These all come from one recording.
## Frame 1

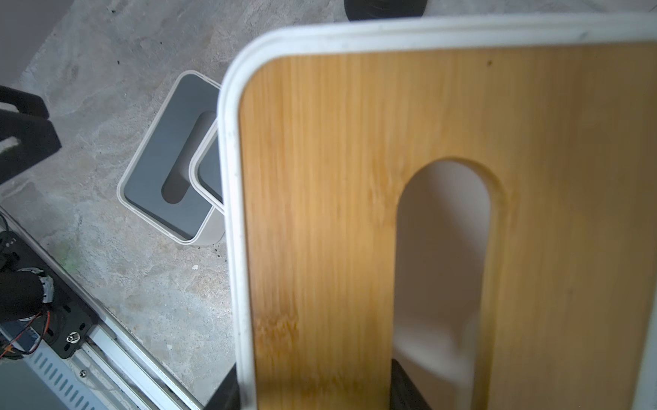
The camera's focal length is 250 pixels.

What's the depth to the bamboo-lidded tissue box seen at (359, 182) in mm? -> The camera is 76 millimeters from the bamboo-lidded tissue box seen at (359, 182).
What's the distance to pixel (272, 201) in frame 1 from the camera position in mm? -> 75 millimeters or so.
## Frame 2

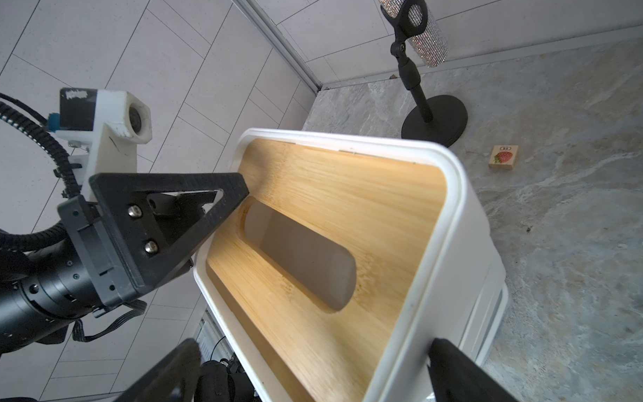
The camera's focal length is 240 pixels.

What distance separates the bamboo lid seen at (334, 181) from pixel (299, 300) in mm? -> I get 64 millimeters.
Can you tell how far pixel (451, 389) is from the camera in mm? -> Roughly 76 millimeters.
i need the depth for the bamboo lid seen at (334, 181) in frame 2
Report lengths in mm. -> Around 129 millimeters.
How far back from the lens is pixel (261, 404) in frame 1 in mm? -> That's 78 millimeters.
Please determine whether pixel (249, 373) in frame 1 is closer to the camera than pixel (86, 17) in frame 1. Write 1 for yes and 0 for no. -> 1
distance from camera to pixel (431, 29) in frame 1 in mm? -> That's 74 millimeters.
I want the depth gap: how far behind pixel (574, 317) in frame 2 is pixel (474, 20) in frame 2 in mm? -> 151 millimeters, approximately.
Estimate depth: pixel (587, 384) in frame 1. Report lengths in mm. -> Roughly 82 millimeters from the viewpoint.
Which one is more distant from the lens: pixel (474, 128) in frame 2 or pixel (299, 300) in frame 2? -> My answer is pixel (474, 128) in frame 2.
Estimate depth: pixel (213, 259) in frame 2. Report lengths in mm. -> That's 192 millimeters.
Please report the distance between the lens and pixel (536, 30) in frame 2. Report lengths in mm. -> 397 millimeters.
